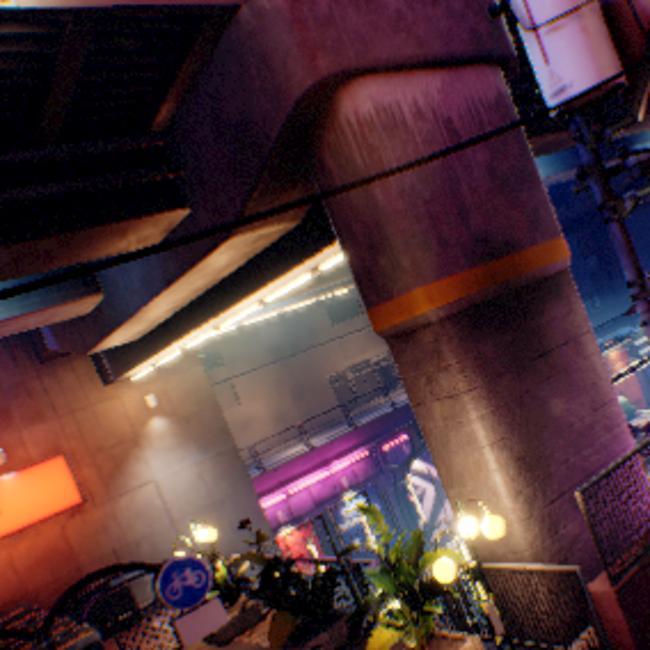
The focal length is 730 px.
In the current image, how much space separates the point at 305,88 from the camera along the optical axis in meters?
9.54

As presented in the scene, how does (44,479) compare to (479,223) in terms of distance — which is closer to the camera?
(479,223)

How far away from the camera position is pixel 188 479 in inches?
990

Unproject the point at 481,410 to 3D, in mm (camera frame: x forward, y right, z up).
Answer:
(9659, 2167, -1180)

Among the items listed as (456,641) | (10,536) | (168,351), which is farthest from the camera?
(10,536)

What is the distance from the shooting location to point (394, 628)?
9308 mm

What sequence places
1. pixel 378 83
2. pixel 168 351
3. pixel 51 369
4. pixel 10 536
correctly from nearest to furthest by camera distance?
pixel 378 83 < pixel 168 351 < pixel 10 536 < pixel 51 369

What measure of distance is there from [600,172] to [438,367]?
11.0ft

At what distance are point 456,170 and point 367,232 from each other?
5.14ft

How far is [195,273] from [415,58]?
231 inches

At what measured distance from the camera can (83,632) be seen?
1548cm

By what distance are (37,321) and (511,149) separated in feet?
38.6

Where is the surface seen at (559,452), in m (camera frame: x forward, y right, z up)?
(10.13, 3.44, -1.86)

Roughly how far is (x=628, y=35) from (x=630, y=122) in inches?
36.8

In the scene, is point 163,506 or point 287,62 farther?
point 163,506

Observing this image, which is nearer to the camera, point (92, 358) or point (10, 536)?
point (10, 536)

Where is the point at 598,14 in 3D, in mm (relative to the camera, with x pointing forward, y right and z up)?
(6999, 2688, 2993)

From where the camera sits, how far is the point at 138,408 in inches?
983

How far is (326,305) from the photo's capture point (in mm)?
59258

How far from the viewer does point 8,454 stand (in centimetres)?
2286

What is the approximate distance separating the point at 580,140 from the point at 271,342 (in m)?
48.6

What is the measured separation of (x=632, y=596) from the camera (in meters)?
7.91

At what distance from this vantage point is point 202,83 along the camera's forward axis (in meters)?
11.3
